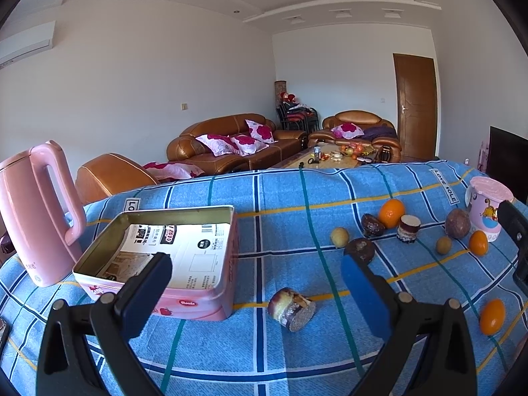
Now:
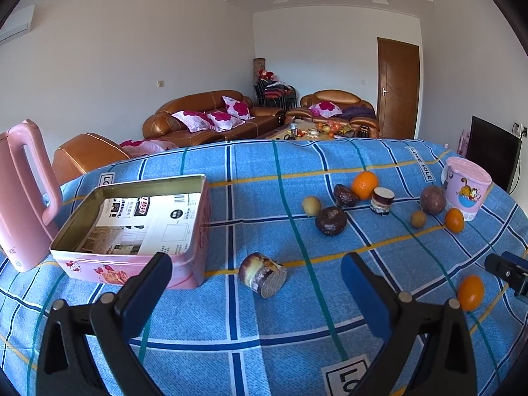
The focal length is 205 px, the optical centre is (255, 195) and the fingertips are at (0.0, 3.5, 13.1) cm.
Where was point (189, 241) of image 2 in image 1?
[219, 275]
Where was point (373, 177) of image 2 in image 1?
[400, 205]
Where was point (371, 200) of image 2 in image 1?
[397, 228]
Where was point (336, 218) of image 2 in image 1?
[364, 250]
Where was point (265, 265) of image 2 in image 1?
[294, 300]
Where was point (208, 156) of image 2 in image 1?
[236, 185]
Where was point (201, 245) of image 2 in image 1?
[230, 279]
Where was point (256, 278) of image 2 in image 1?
[286, 314]
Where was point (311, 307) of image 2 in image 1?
[339, 340]
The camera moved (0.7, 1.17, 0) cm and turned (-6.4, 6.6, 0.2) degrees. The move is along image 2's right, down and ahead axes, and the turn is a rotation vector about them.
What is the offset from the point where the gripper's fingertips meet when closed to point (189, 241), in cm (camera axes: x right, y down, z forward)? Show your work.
In image 1: (219, 275)
Lens distortion: too large to triangulate
Depth: about 16.8 cm
Right of the camera: about -5.7 cm
Down from the camera: about 3.9 cm
Offset = (right, down, depth) - fingertips = (-5.7, 3.9, 16.8) - (0.0, 3.5, 13.1) = (-5.7, 0.4, 3.7) cm
Between the fingers? no
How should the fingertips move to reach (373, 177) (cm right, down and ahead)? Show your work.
In image 1: (400, 205)
Lens distortion: too large to triangulate
Depth: about 27.2 cm
Right of the camera: about 17.8 cm
Down from the camera: about -2.8 cm
Offset = (right, down, depth) - fingertips = (17.8, -2.8, 27.2) - (0.0, 3.5, 13.1) = (17.8, -6.3, 14.1) cm
Between the fingers? no
